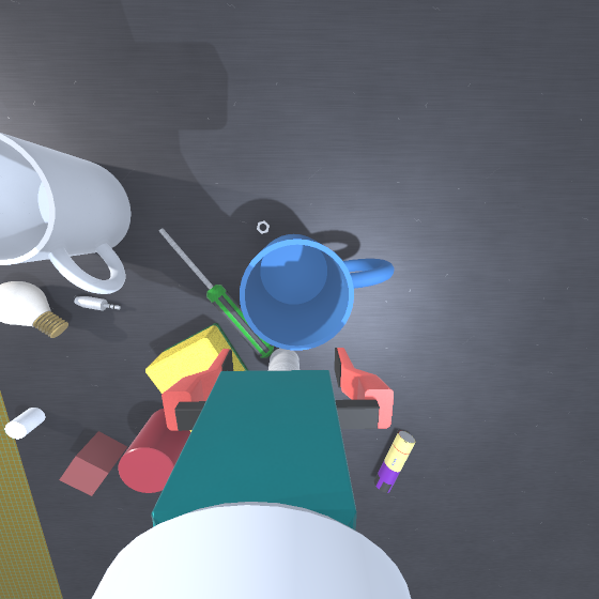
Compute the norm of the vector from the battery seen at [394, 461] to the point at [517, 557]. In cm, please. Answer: 24.3
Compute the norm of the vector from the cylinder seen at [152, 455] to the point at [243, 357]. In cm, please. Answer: 10.6
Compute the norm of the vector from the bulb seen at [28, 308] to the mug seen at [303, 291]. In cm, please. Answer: 22.3
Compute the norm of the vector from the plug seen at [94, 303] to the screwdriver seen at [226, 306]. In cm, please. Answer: 11.5
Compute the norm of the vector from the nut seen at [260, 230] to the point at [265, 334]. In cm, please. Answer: 10.8
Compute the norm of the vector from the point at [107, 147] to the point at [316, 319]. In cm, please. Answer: 21.4
